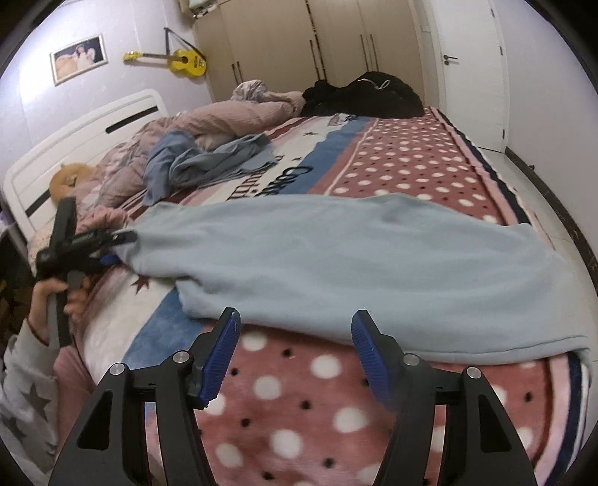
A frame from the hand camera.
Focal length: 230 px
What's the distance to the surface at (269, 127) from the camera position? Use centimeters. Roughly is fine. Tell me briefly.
93 centimeters or so.
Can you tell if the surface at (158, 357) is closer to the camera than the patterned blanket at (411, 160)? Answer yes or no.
yes
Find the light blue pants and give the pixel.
(336, 261)
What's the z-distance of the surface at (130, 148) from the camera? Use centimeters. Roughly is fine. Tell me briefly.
Looks like 80 centimeters.
